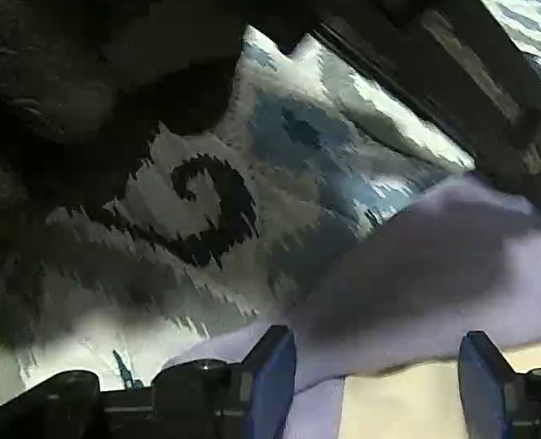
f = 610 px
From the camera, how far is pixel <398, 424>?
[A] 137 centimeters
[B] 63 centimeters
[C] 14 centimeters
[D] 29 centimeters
[C]
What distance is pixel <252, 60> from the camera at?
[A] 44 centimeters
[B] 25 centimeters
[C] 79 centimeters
[B]
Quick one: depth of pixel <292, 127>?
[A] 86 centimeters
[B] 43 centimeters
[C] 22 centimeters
[C]
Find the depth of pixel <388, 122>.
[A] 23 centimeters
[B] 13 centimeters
[A]
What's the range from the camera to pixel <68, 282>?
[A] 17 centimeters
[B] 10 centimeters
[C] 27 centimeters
[A]
